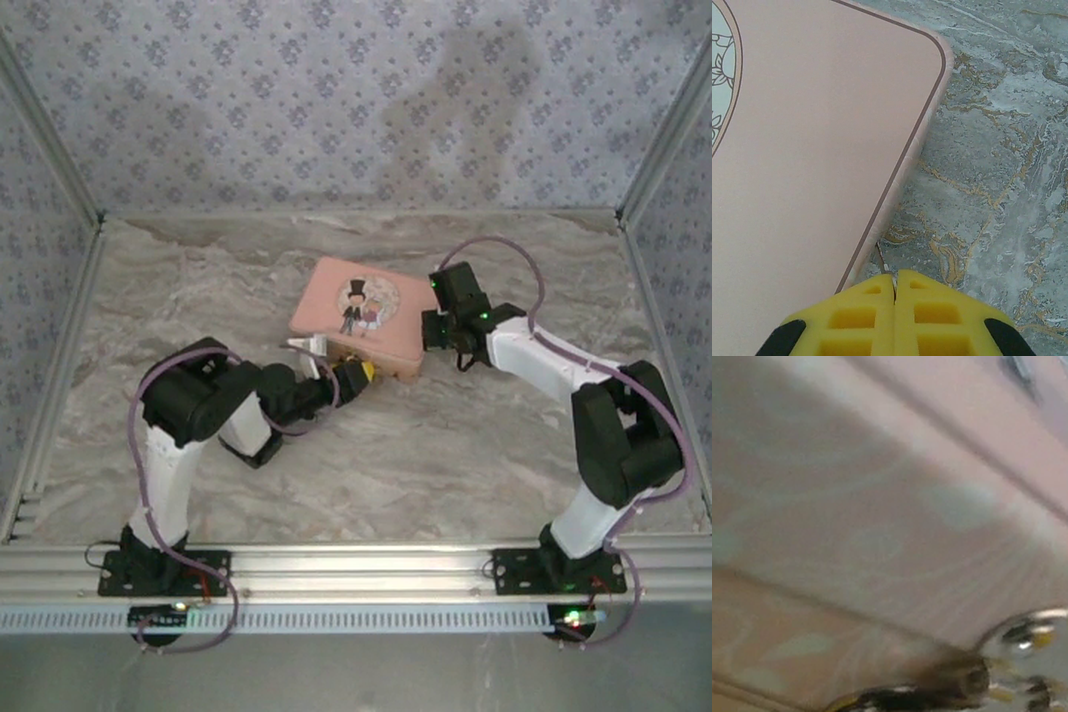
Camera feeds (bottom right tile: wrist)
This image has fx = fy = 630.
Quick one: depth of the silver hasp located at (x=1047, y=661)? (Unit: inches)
~2.5 in
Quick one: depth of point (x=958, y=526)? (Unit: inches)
~1.8 in
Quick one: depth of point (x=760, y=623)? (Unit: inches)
~2.0 in
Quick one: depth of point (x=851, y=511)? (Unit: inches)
~1.7 in
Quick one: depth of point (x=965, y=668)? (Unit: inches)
~2.4 in
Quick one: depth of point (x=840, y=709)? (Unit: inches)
~2.5 in
